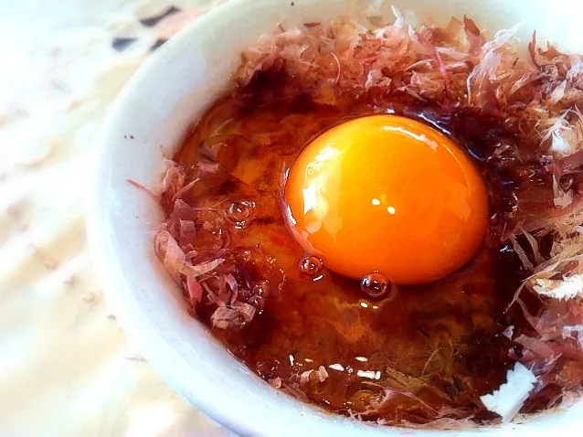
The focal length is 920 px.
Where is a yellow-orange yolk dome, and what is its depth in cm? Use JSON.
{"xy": [386, 201], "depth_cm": 17.1}
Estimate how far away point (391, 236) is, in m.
0.172
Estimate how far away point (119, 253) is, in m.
0.162
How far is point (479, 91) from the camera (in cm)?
20.3
